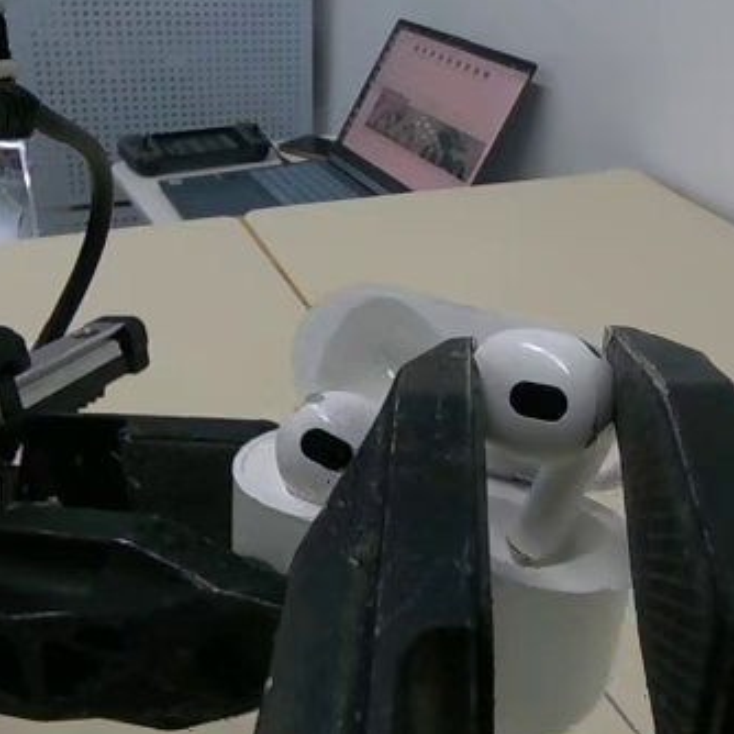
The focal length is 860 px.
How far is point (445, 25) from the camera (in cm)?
104.5
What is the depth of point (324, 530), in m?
0.067
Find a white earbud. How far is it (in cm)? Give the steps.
Pixel: (317, 442)
Edges: (288, 488), (347, 393)
Size in the image = sqrt((347 - 288)**2 + (488 - 393)**2) = 112 px
Actual size ~ 1.5 cm
Distance from the camera = focal length * actual size / size in the image = 860 * 1.5 / 112 = 11.5 cm
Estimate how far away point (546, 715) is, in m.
0.106
